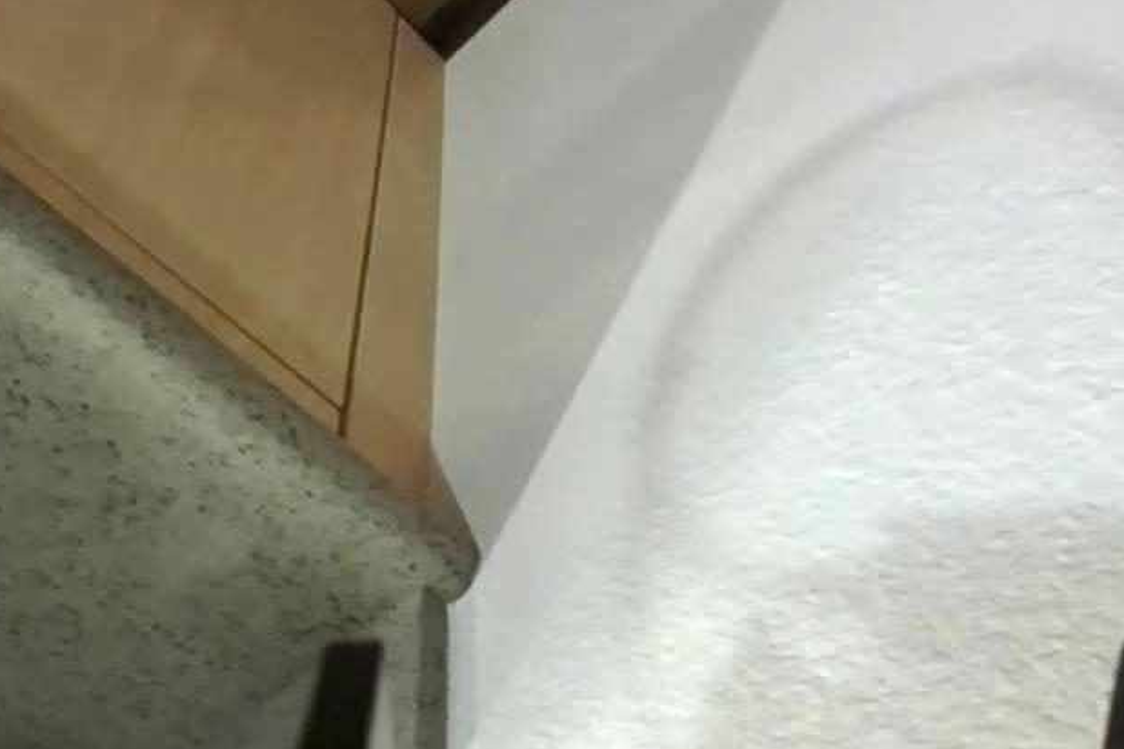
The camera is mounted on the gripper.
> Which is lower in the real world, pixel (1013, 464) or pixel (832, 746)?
Pixel (1013, 464).
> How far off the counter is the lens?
446 mm.
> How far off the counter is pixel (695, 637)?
115 mm.
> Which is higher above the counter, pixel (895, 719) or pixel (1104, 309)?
Pixel (895, 719).
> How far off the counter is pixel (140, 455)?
0 mm.
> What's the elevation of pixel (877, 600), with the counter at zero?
148 mm.
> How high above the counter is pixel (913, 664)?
179 mm.
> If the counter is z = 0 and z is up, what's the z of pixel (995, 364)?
84 mm.
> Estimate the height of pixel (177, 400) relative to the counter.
0 mm.
